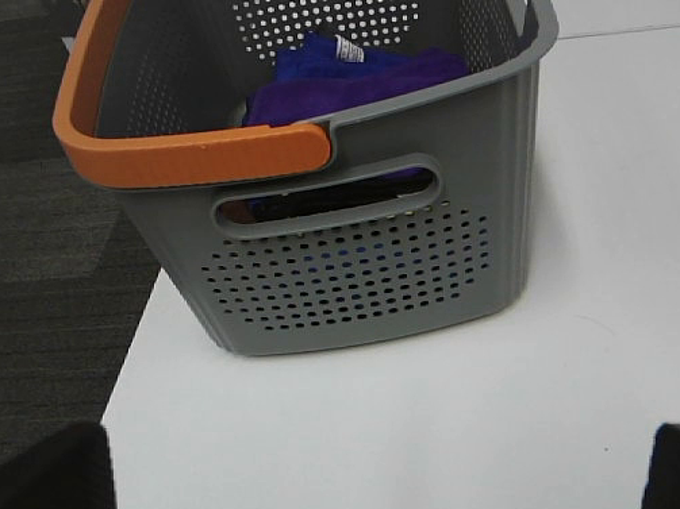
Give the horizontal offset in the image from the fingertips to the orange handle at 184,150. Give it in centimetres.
9.1 to the left
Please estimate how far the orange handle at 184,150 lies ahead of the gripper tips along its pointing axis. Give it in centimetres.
22.3
